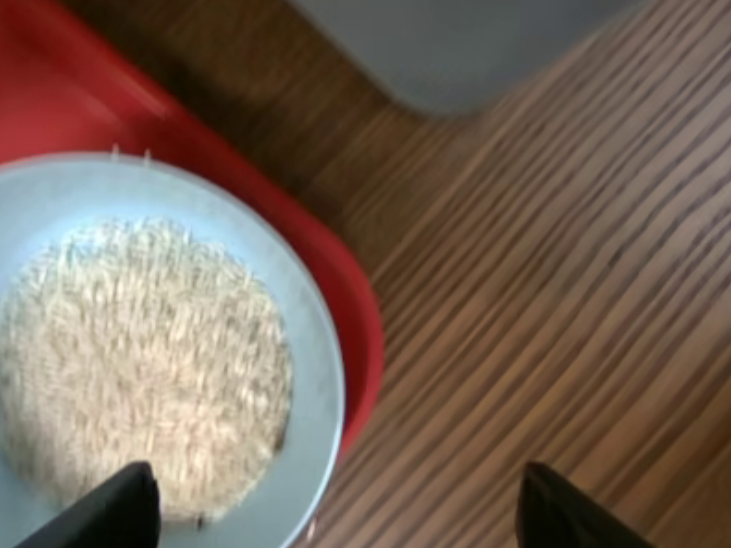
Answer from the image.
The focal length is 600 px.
1. I need the 3D location of the rice in the camera's coordinate frame (x right, y down, z forward). What is it in metres?
(-0.058, 0.026, 0.174)
